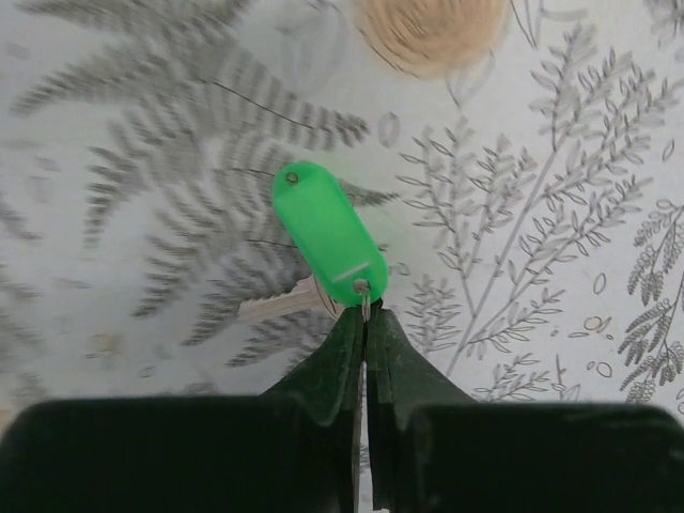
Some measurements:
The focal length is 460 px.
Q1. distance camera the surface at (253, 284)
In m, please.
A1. 0.160 m.

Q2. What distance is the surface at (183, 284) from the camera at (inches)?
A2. 6.4 in.

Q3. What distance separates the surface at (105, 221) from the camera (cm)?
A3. 15.3 cm.

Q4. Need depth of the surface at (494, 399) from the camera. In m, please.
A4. 0.177 m.

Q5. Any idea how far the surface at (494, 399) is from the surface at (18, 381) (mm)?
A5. 186 mm.

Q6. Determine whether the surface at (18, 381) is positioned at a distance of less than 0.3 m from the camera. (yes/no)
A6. Yes.

